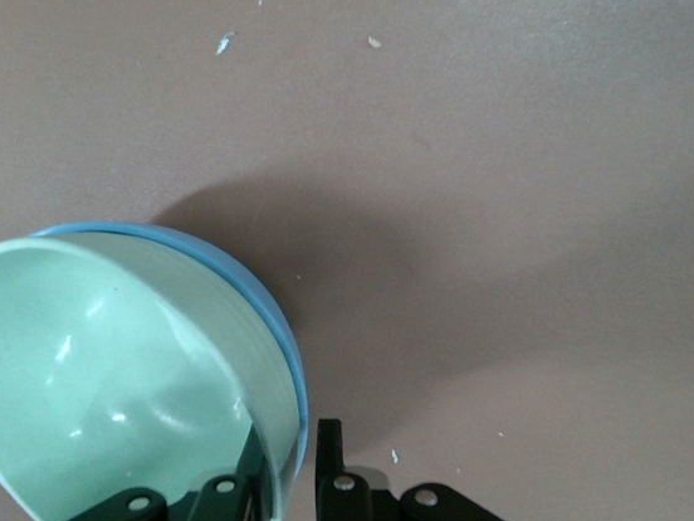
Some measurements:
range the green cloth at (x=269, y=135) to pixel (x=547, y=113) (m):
no green cloth visible
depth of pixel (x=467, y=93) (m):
0.182
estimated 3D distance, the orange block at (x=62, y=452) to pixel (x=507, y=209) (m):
not in view
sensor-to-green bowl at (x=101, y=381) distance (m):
0.196
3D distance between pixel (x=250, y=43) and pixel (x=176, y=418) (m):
0.157
